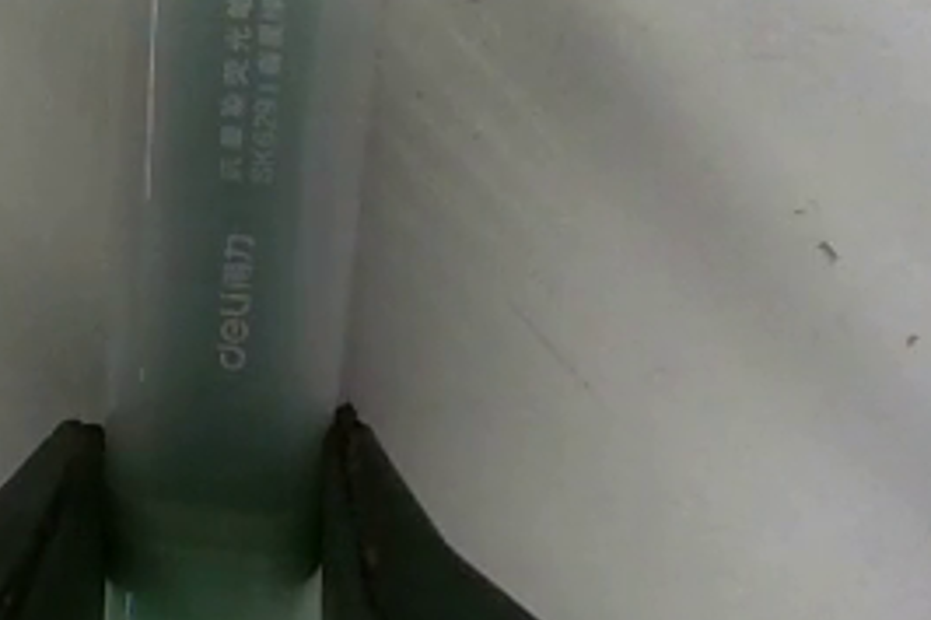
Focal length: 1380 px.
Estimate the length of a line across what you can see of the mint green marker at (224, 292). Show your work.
Actual size ≈ 2.2 cm
Edges: (120, 283), (346, 304)
Size in pixels = sqrt((346 - 120)^2 + (304 - 283)^2) = 227 px
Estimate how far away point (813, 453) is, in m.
0.148
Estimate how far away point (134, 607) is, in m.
0.148
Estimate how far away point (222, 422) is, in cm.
13.7
